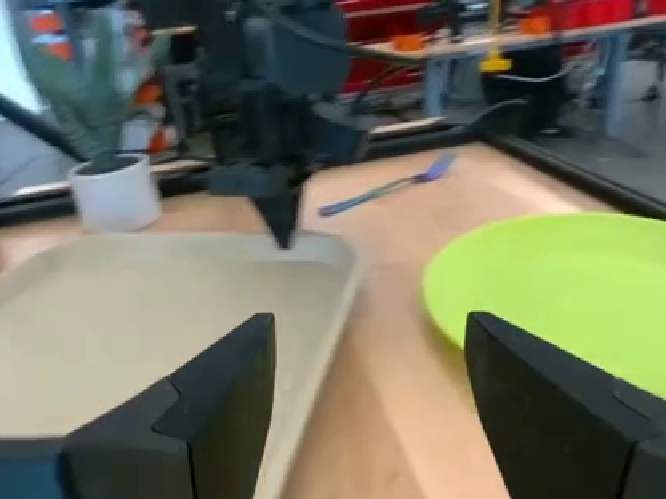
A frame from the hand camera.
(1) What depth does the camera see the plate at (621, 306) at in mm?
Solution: Approx. 377 millimeters.
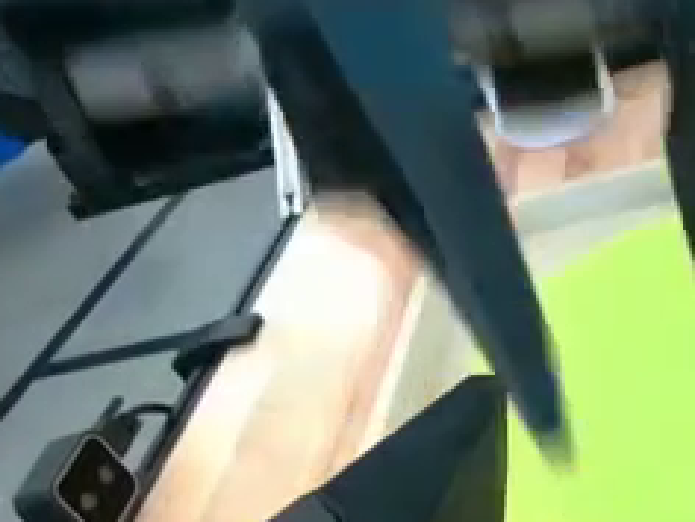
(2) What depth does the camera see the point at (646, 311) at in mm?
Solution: Approx. 473 millimeters.
